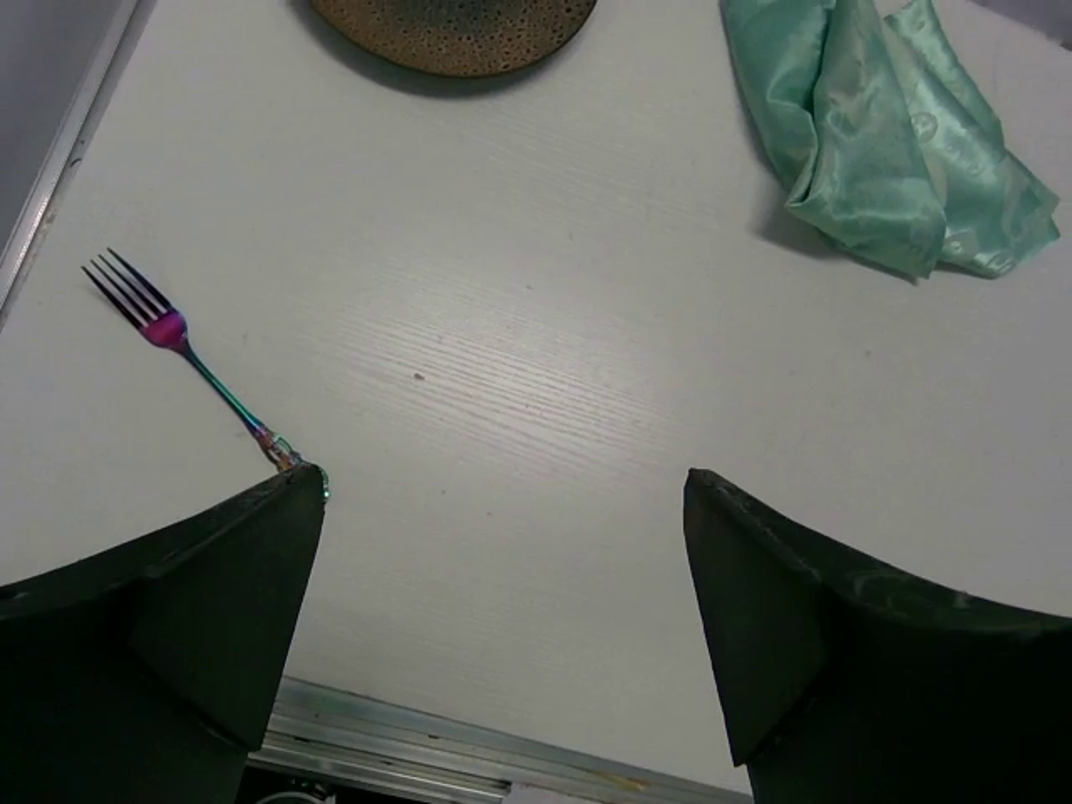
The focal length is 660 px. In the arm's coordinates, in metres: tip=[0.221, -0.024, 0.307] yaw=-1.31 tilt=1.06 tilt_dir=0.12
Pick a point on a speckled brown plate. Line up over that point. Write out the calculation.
Speckled brown plate: at (444, 37)
Going straight down, the gripper lands at: (412, 504)
Error right in the image ≈ 0.011 m
Error up in the image ≈ 0.331 m
Image right, in the arm's axes = (cos(yaw), sin(yaw)) = (cos(-1.31), sin(-1.31)) = (0.258, -0.966)
Image up, in the arm's axes = (-sin(yaw), cos(yaw)) = (0.966, 0.258)
Move = error right · image right + error up · image up = 0.011 · (0.258, -0.966) + 0.331 · (0.966, 0.258) = (0.323, 0.075) m
New position = tip + move = (0.221, -0.024) + (0.323, 0.075) = (0.544, 0.051) m
Length of the move = √(0.323² + 0.075²) = 0.332 m
Lined up to begin with (within 0.02 m)? 0.332 ≥ 0.02, so no
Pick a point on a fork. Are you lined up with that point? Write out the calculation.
Fork: at (131, 293)
Going straight down, the gripper lands at: (412, 504)
Error right in the image ≈ -0.182 m
Error up in the image ≈ 0.131 m
Image right, in the arm's axes = (cos(yaw), sin(yaw)) = (cos(-1.31), sin(-1.31)) = (0.258, -0.966)
Image up, in the arm's axes = (-sin(yaw), cos(yaw)) = (0.966, 0.258)
Move = error right · image right + error up · image up = -0.182 · (0.258, -0.966) + 0.131 · (0.966, 0.258) = (0.080, 0.210) m
New position = tip + move = (0.221, -0.024) + (0.080, 0.210) = (0.301, 0.186) m
Length of the move = √(0.080² + 0.210²) = 0.225 m
Lined up (within 0.02 m)? 0.225 ≥ 0.02, so no
